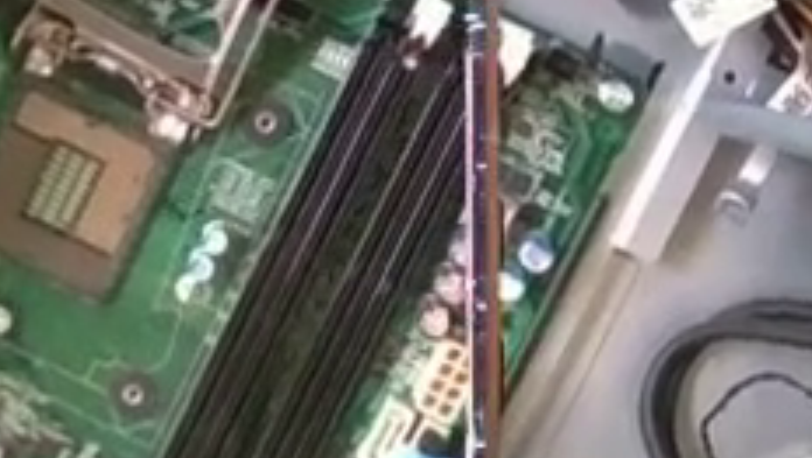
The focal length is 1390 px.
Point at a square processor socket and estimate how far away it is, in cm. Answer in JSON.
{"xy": [61, 190], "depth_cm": 33.8}
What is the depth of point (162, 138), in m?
0.337
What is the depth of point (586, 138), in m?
0.338
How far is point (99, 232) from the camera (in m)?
0.337
